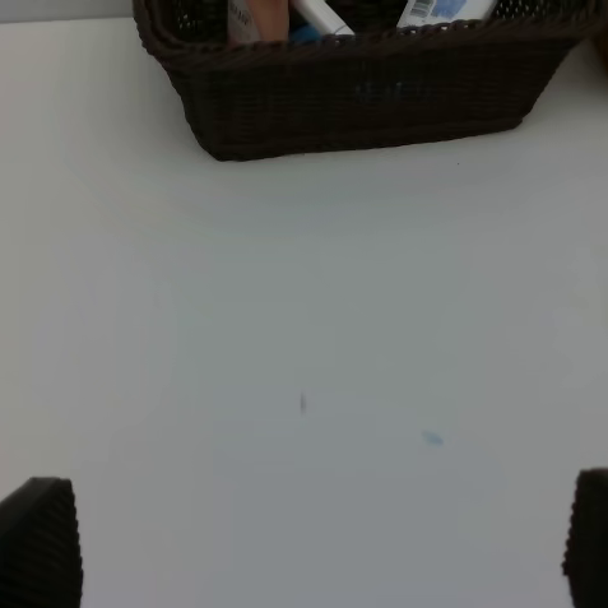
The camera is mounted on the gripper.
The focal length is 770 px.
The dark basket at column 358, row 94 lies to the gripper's right.
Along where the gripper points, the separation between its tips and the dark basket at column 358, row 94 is 37.6 cm.
